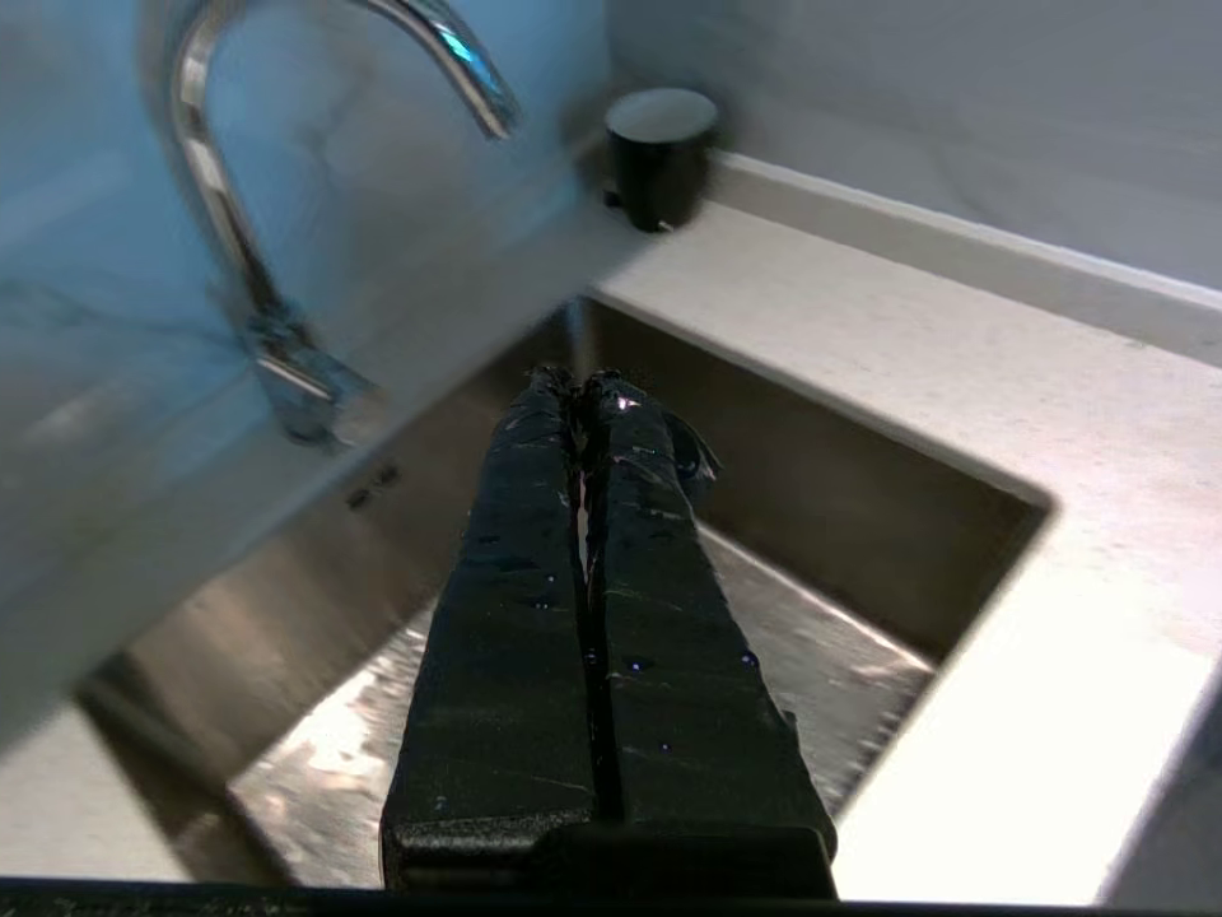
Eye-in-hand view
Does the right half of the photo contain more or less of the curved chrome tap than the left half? Less.
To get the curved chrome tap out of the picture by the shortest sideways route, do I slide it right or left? Left.
